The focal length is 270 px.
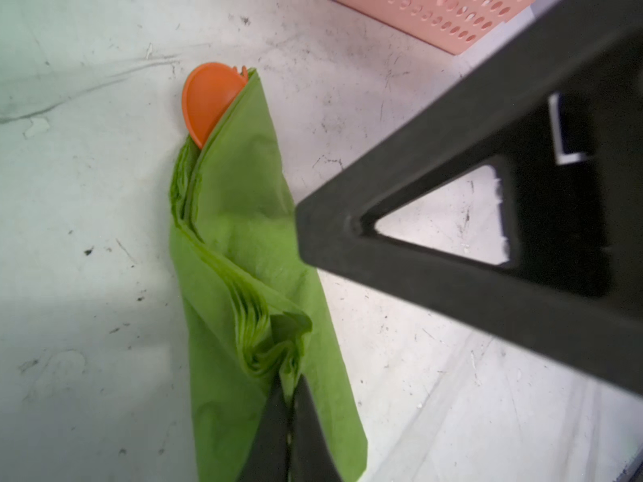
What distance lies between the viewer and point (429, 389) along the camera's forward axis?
18.4 centimetres

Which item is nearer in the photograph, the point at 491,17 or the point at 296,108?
the point at 296,108

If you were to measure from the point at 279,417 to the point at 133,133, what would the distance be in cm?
13.0

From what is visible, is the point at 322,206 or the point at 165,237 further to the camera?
the point at 165,237

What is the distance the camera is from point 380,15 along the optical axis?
10.00 inches

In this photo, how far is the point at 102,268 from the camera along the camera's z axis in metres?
0.102

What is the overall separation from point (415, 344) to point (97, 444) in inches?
6.74

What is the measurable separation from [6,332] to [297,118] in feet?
0.556

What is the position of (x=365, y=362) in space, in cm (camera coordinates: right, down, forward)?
(2.4, 6.6, 16.2)

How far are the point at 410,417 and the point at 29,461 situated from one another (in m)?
0.176

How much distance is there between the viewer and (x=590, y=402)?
295 millimetres

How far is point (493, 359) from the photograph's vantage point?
22.9 cm

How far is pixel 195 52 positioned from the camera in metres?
0.148

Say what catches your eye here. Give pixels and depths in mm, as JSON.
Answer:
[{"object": "orange spoon bowl", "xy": [209, 99], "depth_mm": 135}, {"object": "pink basket", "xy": [443, 20], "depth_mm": 276}]

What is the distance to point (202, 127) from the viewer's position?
0.133 m

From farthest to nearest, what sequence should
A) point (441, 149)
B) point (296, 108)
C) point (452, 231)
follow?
point (452, 231)
point (296, 108)
point (441, 149)

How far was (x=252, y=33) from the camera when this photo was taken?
0.174 metres

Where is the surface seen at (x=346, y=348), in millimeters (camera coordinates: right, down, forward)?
(13, 56, 156)
